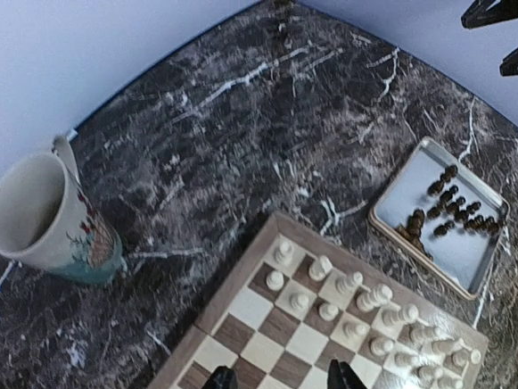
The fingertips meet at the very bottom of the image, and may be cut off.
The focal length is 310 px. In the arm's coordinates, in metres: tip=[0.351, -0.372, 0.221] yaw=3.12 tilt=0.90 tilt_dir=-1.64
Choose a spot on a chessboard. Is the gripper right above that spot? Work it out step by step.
Chessboard: pixel (300, 303)
Going straight down, the gripper lands at: (271, 368)
Error right in the image: about 0.026 m
Error up in the image: about 0.059 m
Image right, in the arm's axes = (cos(yaw), sin(yaw)) = (cos(3.12), sin(3.12)) = (-1.000, 0.022)
Image up, in the arm's axes = (-sin(yaw), cos(yaw)) = (-0.022, -1.000)
Move = error right * image right + error up * image up = 0.026 * (-1.000, 0.022) + 0.059 * (-0.022, -1.000) = (-0.027, -0.058) m
New position = tip + move = (0.351, -0.372) + (-0.027, -0.058) = (0.324, -0.430) m
Length of the move = sqrt((-0.027)^2 + (-0.058)^2) = 0.064 m
Lined up (within 0.02 m)? 0.064 >= 0.02, so no
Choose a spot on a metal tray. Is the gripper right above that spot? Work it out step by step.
Metal tray: pixel (463, 254)
Going straight down, the gripper lands at: (271, 368)
Error right in the image: about 0.241 m
Error up in the image: about 0.112 m
Image right, in the arm's axes = (cos(yaw), sin(yaw)) = (cos(3.12), sin(3.12)) = (-1.000, 0.022)
Image up, in the arm's axes = (-sin(yaw), cos(yaw)) = (-0.022, -1.000)
Move = error right * image right + error up * image up = 0.241 * (-1.000, 0.022) + 0.112 * (-0.022, -1.000) = (-0.243, -0.107) m
New position = tip + move = (0.351, -0.372) + (-0.243, -0.107) = (0.108, -0.479) m
Length of the move = sqrt((-0.243)^2 + (-0.107)^2) = 0.266 m
Lined up (within 0.02 m)? 0.266 >= 0.02, so no
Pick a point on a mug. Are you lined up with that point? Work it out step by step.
Mug: pixel (53, 231)
Going straight down, the gripper lands at: (271, 368)
Error right in the image: about -0.160 m
Error up in the image: about 0.080 m
Image right, in the arm's axes = (cos(yaw), sin(yaw)) = (cos(3.12), sin(3.12)) = (-1.000, 0.022)
Image up, in the arm's axes = (-sin(yaw), cos(yaw)) = (-0.022, -1.000)
Move = error right * image right + error up * image up = -0.160 * (-1.000, 0.022) + 0.080 * (-0.022, -1.000) = (0.158, -0.084) m
New position = tip + move = (0.351, -0.372) + (0.158, -0.084) = (0.509, -0.456) m
Length of the move = sqrt(0.158^2 + (-0.084)^2) = 0.179 m
Lined up (within 0.02 m)? 0.179 >= 0.02, so no
